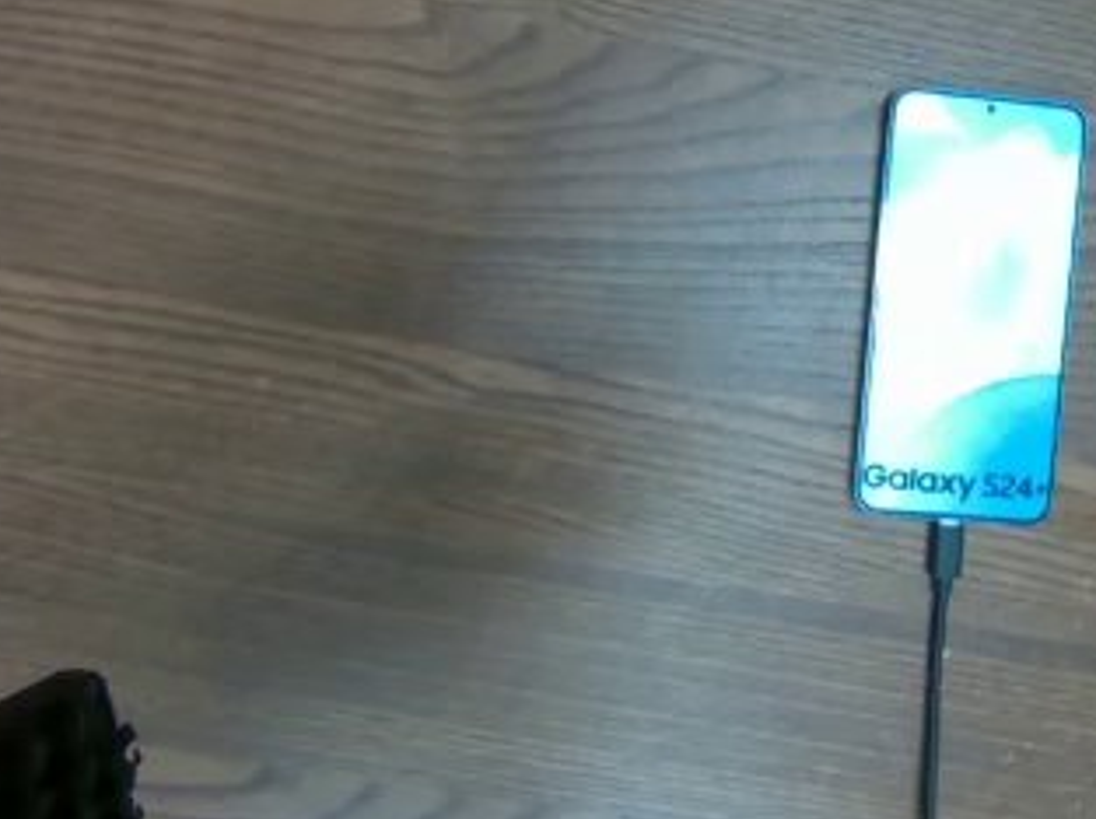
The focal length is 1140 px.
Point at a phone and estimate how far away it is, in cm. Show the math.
Position in the image: (978, 208)
Edge pixels: (951, 517), (989, 95)
Size in the image = √((989 - 951)² + (517 - 95)²) = 424 px
Physical size ≈ 15.6 cm
Depth = focal length · physical size / size in the image = 1140 · 15.6 / 424 = 41.9 cm
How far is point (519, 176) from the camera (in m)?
0.414
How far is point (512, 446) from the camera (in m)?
0.416
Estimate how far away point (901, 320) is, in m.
0.421
